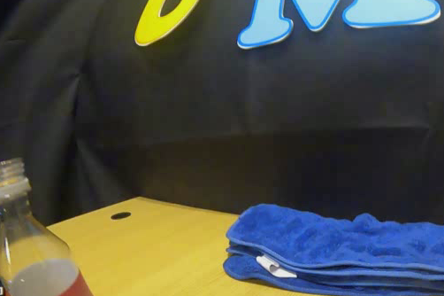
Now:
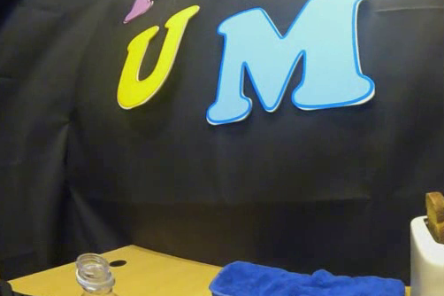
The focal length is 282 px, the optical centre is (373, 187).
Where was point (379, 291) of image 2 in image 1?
[439, 238]
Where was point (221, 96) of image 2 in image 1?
[256, 19]
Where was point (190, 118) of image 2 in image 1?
[217, 45]
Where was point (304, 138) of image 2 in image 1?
[354, 59]
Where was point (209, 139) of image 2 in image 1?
[238, 65]
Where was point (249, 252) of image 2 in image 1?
[277, 196]
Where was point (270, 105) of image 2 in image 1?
[315, 25]
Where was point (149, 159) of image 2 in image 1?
[165, 96]
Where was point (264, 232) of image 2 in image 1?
[296, 171]
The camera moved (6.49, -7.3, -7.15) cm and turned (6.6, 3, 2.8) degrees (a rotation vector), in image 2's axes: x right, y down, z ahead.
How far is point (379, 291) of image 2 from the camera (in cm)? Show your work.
In image 1: (439, 238)
Lens distortion: too large to triangulate
Estimated depth ≈ 43.7 cm
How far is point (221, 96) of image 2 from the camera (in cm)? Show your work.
In image 1: (256, 19)
Lens distortion: too large to triangulate
Estimated depth ≈ 49.7 cm
